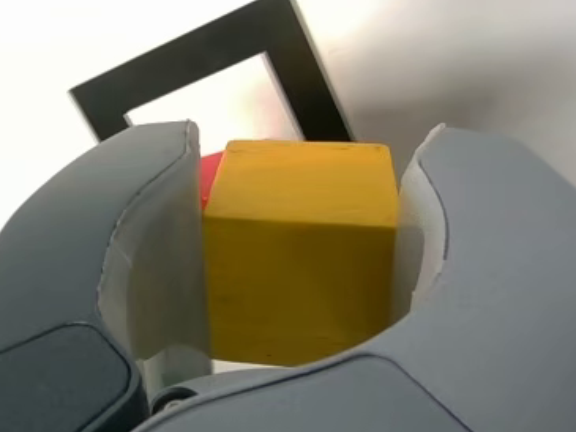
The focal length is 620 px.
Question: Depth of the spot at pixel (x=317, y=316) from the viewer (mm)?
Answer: 128 mm

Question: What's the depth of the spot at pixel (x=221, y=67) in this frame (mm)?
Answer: 230 mm

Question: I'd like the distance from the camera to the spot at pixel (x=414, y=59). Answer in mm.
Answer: 225 mm

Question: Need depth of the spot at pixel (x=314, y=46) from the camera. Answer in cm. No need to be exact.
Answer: 22 cm

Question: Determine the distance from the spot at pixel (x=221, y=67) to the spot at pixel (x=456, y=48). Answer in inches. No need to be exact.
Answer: 3 in

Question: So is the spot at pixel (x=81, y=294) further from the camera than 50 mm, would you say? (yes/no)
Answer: yes

